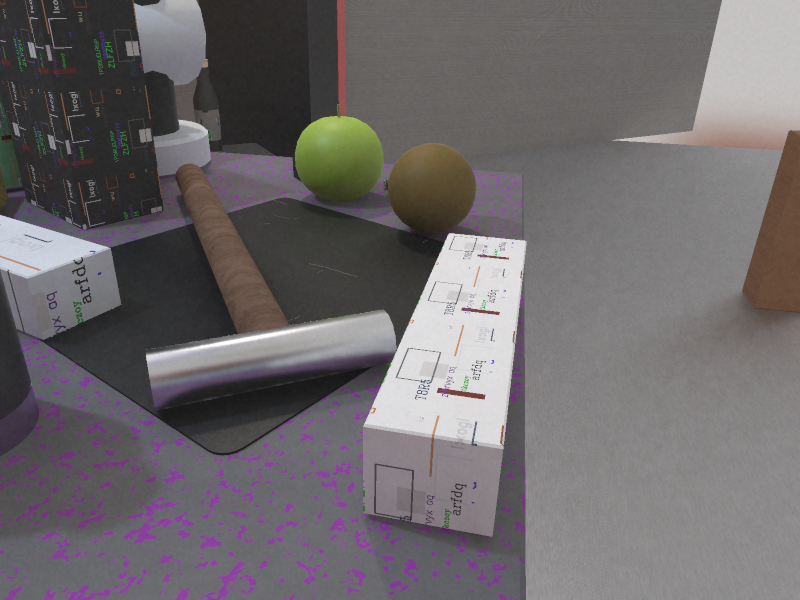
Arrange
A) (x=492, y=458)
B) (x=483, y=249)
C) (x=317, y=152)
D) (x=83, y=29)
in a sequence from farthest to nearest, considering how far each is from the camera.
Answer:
(x=317, y=152), (x=83, y=29), (x=483, y=249), (x=492, y=458)

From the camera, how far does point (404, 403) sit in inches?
8.61

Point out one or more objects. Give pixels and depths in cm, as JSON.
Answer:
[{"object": "ball", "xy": [432, 188], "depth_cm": 44.4}, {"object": "hammer", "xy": [263, 323], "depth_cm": 29.7}]

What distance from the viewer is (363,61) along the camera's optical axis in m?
3.476

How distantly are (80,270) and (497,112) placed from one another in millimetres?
3983

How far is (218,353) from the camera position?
27.3cm

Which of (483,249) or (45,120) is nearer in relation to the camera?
(483,249)

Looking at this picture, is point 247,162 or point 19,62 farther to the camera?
point 247,162

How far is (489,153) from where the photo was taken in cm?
415.2

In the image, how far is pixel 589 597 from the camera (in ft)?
3.666

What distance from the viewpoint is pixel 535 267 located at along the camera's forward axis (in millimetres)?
2456

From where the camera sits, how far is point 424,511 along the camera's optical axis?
0.714ft

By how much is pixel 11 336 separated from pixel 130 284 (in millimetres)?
145

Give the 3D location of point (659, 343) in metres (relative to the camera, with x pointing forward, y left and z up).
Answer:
(1.943, -0.797, -0.134)

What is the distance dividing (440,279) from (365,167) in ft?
0.781

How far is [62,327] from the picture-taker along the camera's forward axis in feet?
1.096

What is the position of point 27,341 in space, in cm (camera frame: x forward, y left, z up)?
(32.8, 19.3, -2.2)

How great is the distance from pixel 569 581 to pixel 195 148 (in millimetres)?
984
